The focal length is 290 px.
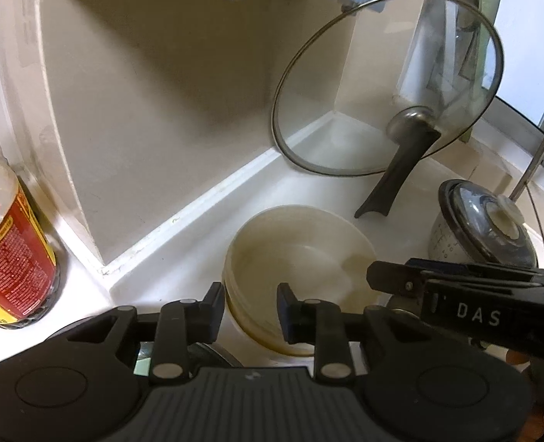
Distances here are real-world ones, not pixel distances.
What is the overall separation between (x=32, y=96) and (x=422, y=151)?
0.373 metres

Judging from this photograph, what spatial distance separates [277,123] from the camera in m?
0.312

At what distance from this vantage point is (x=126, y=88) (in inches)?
5.52

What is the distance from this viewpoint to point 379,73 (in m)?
0.425

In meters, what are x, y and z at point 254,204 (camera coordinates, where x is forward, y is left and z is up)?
(0.361, 0.023, 0.021)

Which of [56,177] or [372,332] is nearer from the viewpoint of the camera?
[372,332]

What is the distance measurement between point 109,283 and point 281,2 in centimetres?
28.9

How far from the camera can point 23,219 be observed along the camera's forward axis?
6.49 inches

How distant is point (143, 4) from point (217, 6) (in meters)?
0.064

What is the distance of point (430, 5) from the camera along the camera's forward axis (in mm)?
311

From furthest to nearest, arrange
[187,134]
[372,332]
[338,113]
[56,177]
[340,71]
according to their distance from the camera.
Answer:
[338,113], [340,71], [187,134], [56,177], [372,332]

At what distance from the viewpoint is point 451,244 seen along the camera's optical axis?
0.302 meters

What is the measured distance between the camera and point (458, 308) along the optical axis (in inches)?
3.78

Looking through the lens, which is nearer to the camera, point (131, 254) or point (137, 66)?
point (137, 66)

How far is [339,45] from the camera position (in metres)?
0.380

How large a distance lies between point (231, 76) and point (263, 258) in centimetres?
15.1

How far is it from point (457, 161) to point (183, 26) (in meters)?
0.481

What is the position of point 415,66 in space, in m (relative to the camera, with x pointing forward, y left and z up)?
(0.440, -0.279, 0.292)

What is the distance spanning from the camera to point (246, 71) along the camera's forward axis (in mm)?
231

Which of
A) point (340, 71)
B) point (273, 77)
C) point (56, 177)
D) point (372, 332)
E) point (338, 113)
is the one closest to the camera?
point (372, 332)

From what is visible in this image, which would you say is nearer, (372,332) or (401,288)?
(372,332)

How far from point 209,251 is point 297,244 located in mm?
122

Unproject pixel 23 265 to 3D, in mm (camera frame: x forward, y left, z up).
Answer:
(167, 201, -37)
